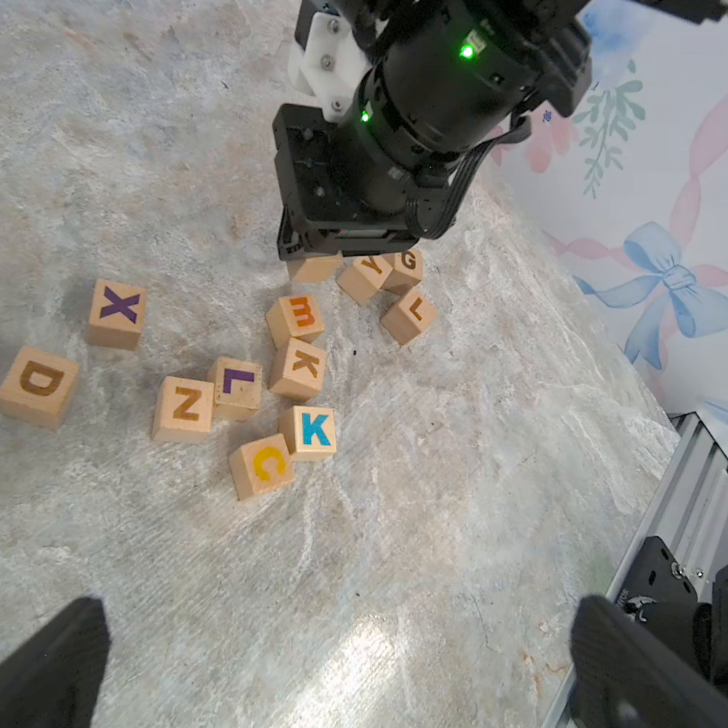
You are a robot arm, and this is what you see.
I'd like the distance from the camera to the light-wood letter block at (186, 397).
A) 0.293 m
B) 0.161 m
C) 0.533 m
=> A) 0.293 m
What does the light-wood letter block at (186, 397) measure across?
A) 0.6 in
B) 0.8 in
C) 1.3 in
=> C) 1.3 in
